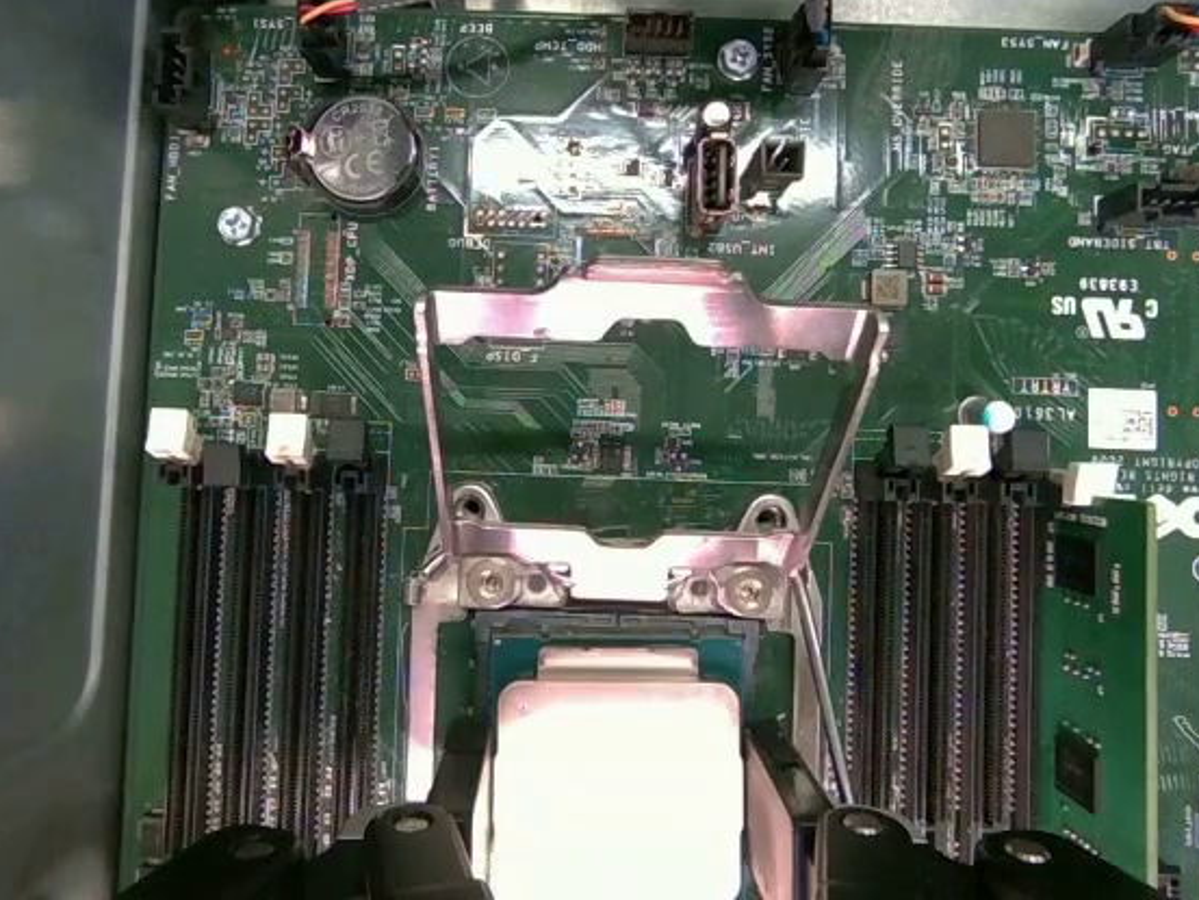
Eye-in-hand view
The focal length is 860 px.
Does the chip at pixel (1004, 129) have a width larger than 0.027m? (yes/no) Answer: no
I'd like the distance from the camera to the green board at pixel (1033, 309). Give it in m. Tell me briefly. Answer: About 0.162m.
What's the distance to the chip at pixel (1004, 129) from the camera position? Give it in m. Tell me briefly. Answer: The depth is 0.164m.
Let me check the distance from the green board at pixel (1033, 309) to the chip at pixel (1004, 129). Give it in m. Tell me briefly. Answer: Just about 0.035m.
